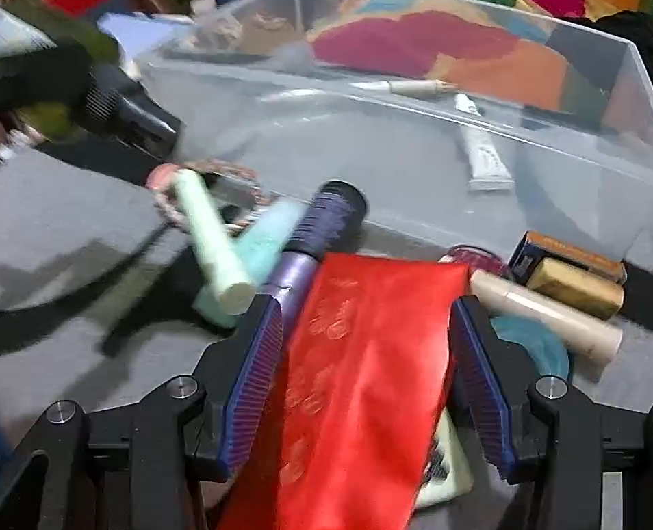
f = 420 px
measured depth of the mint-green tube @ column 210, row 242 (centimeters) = 16.8
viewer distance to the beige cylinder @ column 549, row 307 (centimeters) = 14.6
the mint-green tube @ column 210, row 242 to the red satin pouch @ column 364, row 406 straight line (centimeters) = 8.9
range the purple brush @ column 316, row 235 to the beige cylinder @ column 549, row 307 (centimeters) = 9.7
